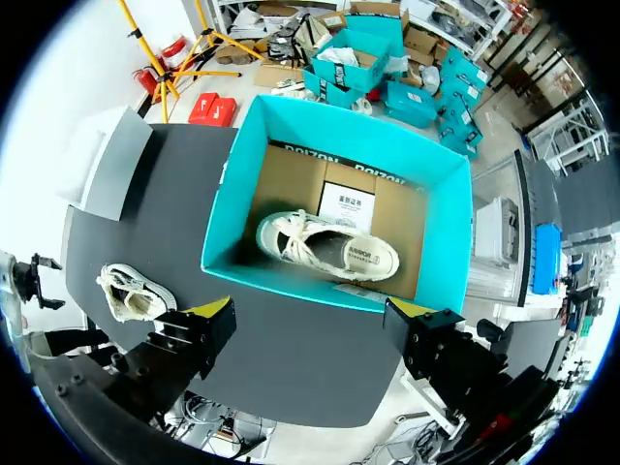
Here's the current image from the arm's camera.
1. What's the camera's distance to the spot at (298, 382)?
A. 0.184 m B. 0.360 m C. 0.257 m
B. 0.360 m
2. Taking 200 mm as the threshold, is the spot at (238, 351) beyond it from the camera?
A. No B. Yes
B. Yes
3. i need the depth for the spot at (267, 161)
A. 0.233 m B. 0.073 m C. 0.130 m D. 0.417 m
D. 0.417 m
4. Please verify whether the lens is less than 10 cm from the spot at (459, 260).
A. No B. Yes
A. No
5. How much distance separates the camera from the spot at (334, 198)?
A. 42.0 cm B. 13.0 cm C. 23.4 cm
A. 42.0 cm
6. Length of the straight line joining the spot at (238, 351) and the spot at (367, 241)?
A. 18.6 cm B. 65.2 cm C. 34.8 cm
C. 34.8 cm
